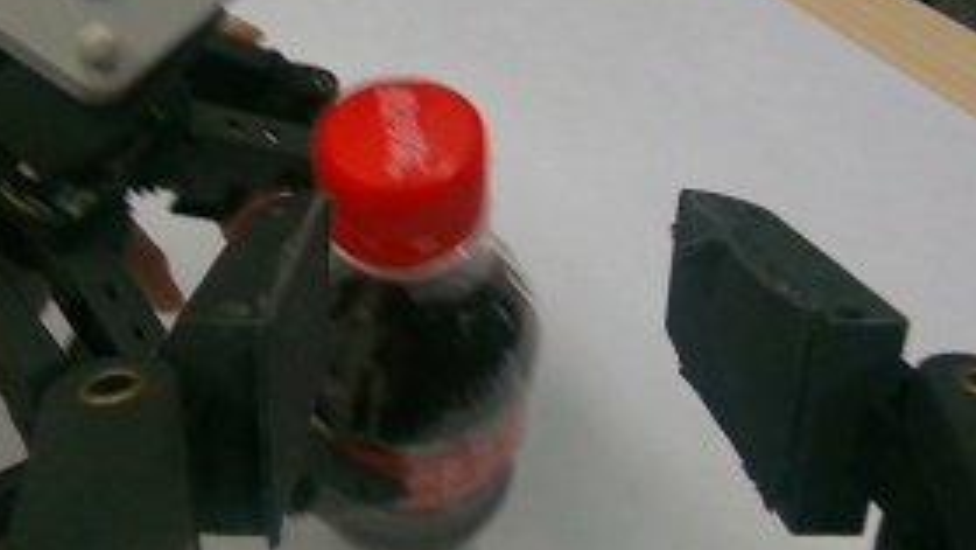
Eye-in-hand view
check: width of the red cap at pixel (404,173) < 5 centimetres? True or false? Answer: True.
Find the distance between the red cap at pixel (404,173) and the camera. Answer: Maybe 4.9 inches.
